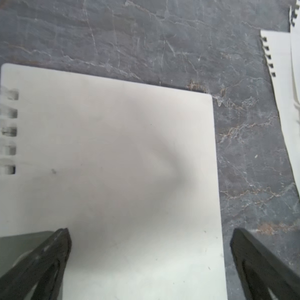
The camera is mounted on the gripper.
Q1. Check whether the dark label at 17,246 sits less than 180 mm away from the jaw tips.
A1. yes

